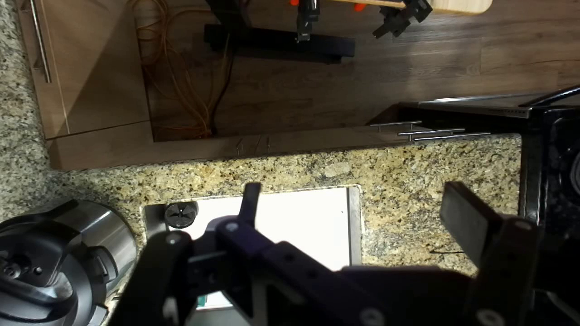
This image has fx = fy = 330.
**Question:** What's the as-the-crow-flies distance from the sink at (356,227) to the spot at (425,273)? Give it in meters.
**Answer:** 0.813

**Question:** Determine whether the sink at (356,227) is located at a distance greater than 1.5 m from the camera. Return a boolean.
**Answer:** false

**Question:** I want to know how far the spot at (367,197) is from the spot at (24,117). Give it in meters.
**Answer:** 0.796

